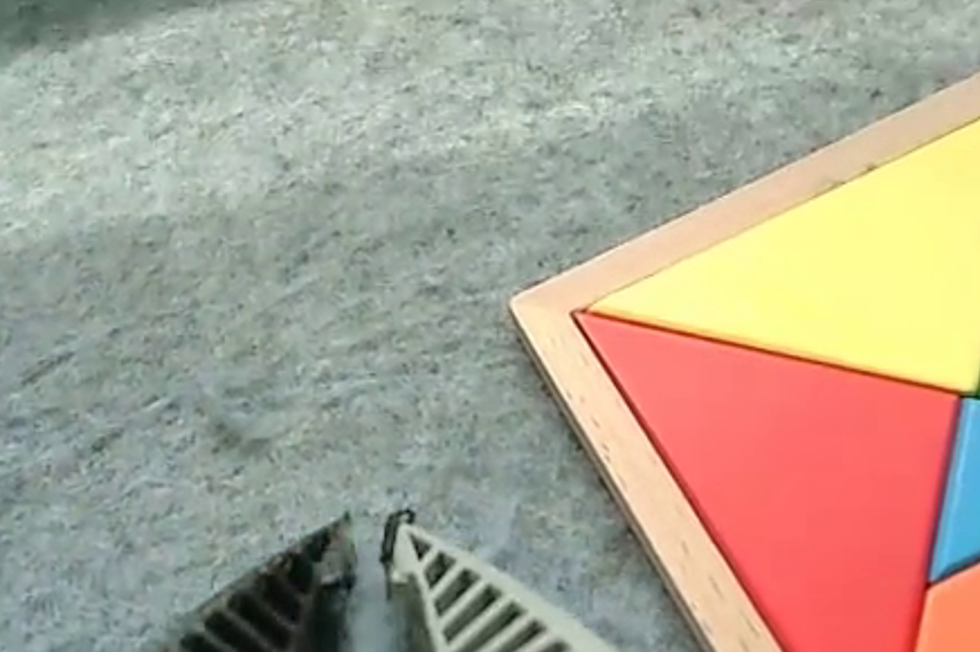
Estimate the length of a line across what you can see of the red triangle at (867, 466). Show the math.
Physical size ≈ 4.6 cm
Edges: (726, 555), (957, 411)
Size in pixels = sqrt((957 - 726)^2 + (555 - 411)^2) = 272 px
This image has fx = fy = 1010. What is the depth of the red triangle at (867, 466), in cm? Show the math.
Depth = focal length * physical size / size in pixels = 1010 * 4.6 / 272 = 17.1 cm
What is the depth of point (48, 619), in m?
0.20
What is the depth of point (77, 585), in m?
0.20
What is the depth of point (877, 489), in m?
0.17
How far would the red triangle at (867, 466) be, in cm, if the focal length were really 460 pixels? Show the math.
Depth = focal length * physical size / size in pixels = 460 * 4.6 / 272 = 7.8 cm
